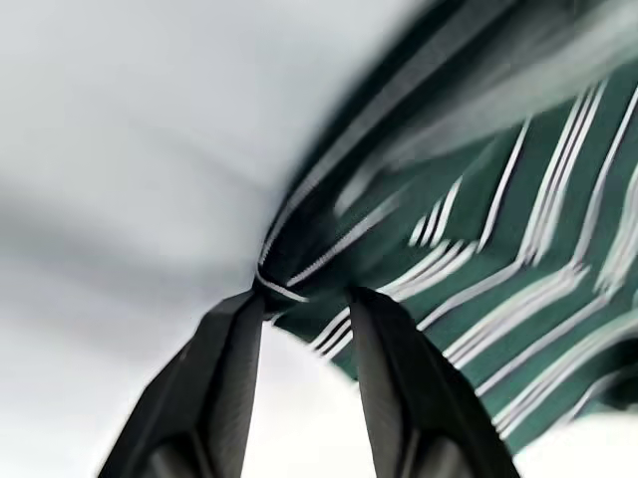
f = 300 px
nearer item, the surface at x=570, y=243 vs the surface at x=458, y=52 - The surface at x=458, y=52.
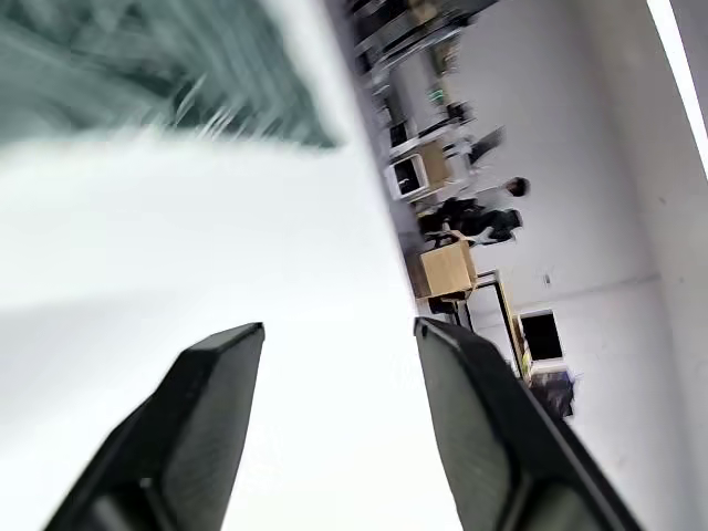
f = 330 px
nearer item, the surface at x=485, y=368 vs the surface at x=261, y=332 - The surface at x=485, y=368.
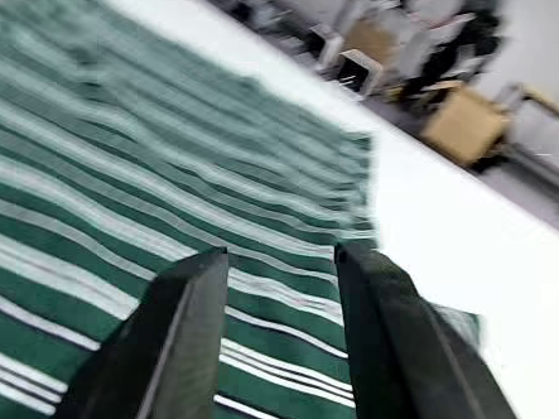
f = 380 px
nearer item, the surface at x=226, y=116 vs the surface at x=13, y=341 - The surface at x=13, y=341.
